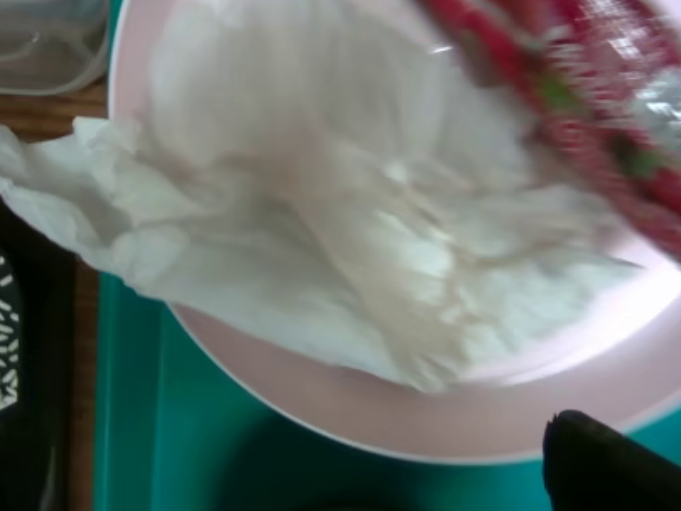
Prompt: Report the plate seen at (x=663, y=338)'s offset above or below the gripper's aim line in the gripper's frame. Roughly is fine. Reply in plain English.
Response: In gripper coordinates, the vertical correction needed to align with the plate seen at (x=663, y=338) is 2 centimeters down.

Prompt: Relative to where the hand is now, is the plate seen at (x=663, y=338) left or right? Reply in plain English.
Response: The side of the gripper that the plate seen at (x=663, y=338) is on is the right.

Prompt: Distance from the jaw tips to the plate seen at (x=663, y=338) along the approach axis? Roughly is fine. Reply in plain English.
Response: Along the tool axis, the plate seen at (x=663, y=338) sits beyond the tool tip by 6 centimeters.

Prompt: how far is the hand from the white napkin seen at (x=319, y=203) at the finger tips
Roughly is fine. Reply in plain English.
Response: Distance from the claw tips to the white napkin seen at (x=319, y=203) is estimated at 7 centimeters.

